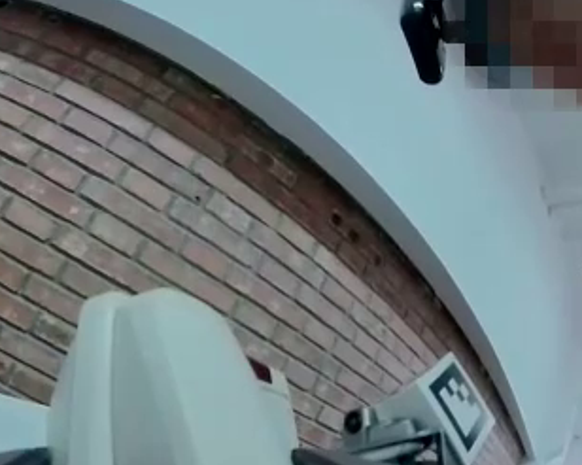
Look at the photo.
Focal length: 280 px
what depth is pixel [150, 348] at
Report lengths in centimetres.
5.7 centimetres.

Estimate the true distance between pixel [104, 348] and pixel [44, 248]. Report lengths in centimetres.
52.5 centimetres.

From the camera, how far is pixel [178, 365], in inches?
2.2 inches.

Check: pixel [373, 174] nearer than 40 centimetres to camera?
Nope.

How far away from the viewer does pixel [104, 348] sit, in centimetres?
5.8 centimetres.

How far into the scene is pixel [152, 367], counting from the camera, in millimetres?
54 millimetres.

